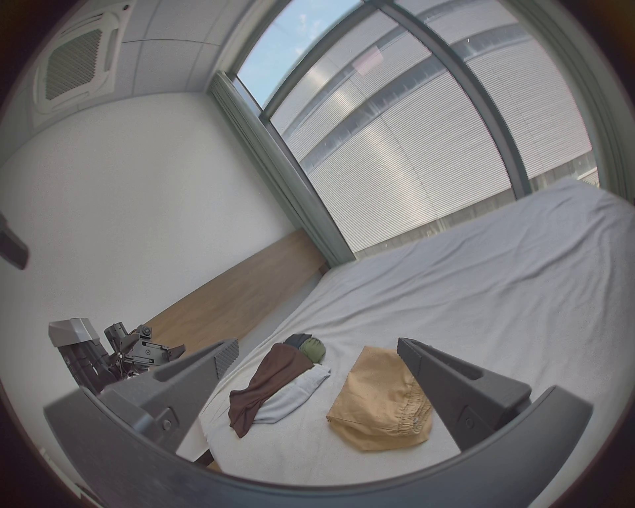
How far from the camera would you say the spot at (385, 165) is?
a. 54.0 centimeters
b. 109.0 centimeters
b.
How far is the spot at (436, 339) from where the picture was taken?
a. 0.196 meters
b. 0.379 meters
b.
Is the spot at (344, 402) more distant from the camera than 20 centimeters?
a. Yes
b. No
a.
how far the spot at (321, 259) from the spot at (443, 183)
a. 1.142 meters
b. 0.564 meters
a.
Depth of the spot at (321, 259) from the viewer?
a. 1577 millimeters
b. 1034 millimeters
a.
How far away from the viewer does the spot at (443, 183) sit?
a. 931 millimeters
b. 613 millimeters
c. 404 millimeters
a.
